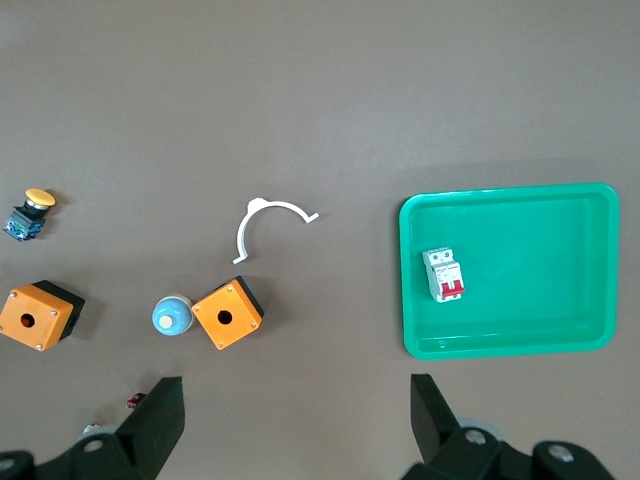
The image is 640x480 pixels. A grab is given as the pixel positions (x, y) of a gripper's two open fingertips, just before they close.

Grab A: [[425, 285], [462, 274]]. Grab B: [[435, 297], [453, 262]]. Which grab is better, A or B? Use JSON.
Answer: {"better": "A", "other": "too_narrow"}

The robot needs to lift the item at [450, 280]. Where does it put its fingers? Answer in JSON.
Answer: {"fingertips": [[423, 277], [462, 269]]}

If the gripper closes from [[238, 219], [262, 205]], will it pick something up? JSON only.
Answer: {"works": false, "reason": "finger_hits_object"}

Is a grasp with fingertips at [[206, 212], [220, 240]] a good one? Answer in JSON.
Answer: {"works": false, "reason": "misses"}

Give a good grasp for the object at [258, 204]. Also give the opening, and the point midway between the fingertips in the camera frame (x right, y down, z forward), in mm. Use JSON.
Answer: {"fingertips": [[249, 195], [262, 216]], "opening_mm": 38, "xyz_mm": [-104, -56, 602]}

